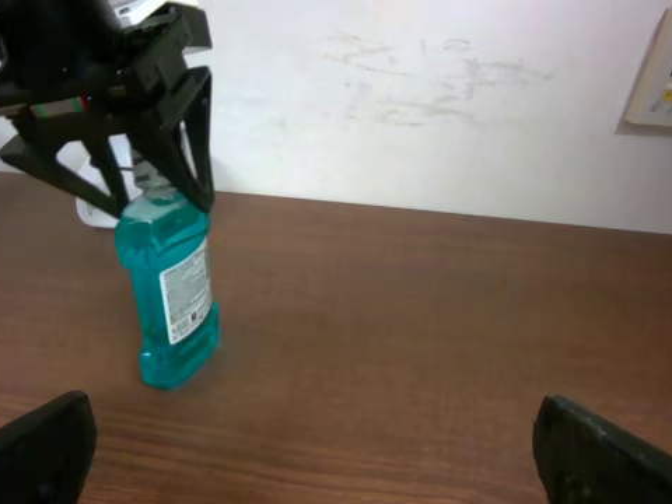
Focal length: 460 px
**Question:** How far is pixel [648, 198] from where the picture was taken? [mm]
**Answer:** It's roughly 612 mm from the lens.

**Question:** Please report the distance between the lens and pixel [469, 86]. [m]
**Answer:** The depth is 0.552 m.

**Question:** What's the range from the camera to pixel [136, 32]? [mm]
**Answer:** It's about 224 mm away.

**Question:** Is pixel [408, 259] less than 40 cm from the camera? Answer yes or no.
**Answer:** No

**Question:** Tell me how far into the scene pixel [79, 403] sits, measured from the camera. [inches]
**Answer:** Approximately 3.4 in.

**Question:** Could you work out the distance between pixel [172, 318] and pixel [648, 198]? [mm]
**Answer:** Roughly 619 mm in a straight line.

